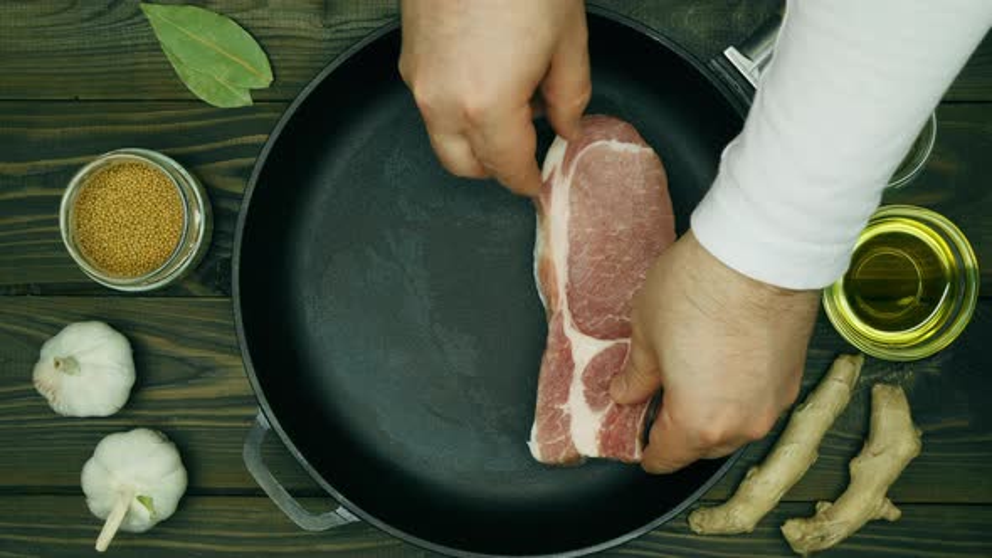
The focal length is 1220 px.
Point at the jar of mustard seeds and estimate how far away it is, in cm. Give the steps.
Location: (135, 221)
Endpoints: (61, 205), (209, 234)
Size in pixels = sqrt((209 - 61)^2 + (234 - 205)^2) = 151 px
Actual size ≈ 7.5 cm
Depth = focal length * actual size / size in pixels = 1220 * 7.5 / 151 = 60.6 cm
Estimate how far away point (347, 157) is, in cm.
63.3
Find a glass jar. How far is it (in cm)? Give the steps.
Location: (905, 286)
Endpoints: (861, 350), (949, 221)
Size in pixels = sqrt((949 - 861)^2 + (350 - 221)^2) = 156 px
Actual size ≈ 7.8 cm
Depth = focal length * actual size / size in pixels = 1220 * 7.8 / 156 = 61.0 cm
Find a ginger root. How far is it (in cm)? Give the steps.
Location: (784, 456)
Endpoints: (718, 533), (863, 357)
Size in pixels = sqrt((863 - 718)^2 + (533 - 357)^2) = 228 px
Actual size ≈ 11.3 cm
Depth = focal length * actual size / size in pixels = 1220 * 11.3 / 228 = 60.5 cm
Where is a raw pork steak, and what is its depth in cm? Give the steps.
Location: (594, 284)
Endpoints: (577, 459), (607, 116)
Size in pixels = sqrt((607 - 577)^2 + (459 - 116)^2) = 344 px
Actual size ≈ 16.9 cm
Depth = focal length * actual size / size in pixels = 1220 * 16.9 / 344 = 59.9 cm
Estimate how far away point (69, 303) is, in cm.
63.6
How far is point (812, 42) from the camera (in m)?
0.421
